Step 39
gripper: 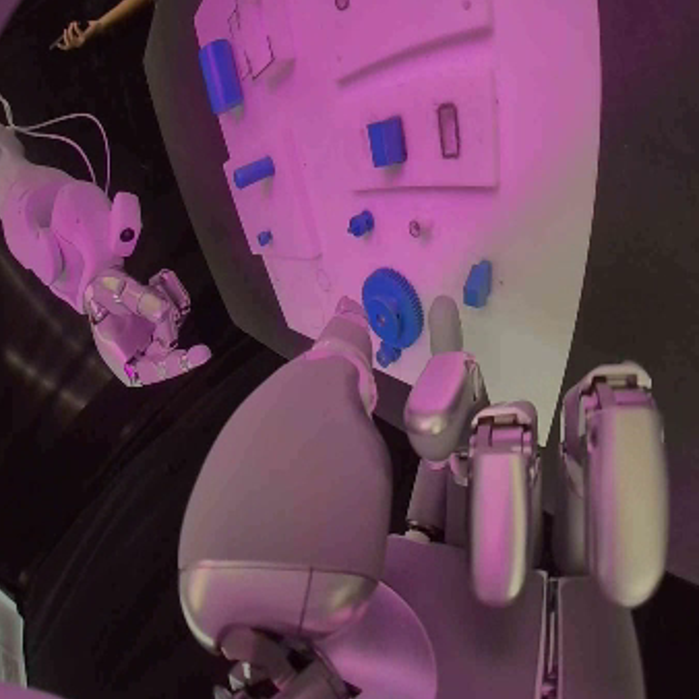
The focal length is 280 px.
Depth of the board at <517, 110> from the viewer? 10.6 cm
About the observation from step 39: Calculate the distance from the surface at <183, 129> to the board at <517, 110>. 51.8 cm
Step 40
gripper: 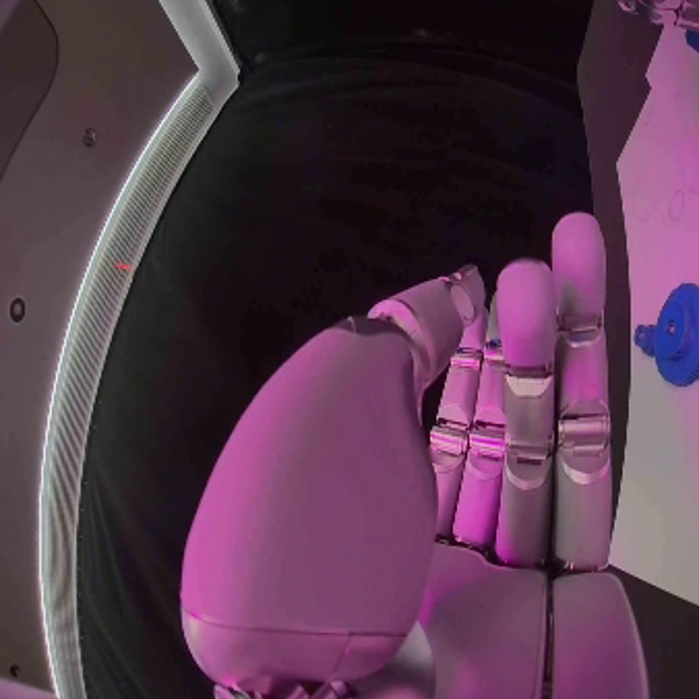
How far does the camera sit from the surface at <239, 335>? 75.0 cm
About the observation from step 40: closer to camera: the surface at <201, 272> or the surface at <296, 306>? the surface at <296, 306>
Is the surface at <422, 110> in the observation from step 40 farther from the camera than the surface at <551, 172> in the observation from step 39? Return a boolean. true
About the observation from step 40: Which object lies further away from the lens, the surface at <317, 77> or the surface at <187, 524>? the surface at <317, 77>
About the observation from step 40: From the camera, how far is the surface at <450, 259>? 62.1 cm
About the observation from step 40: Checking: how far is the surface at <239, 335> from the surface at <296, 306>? 18.3 cm
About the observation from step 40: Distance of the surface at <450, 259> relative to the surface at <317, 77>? 87.0 cm
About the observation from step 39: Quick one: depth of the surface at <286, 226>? 28.5 cm
